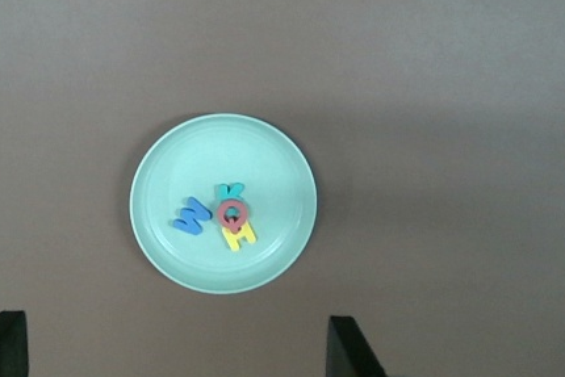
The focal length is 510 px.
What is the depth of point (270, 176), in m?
0.563
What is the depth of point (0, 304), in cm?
57.7
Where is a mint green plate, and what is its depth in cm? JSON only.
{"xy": [213, 150], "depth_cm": 55.5}
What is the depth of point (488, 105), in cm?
56.8
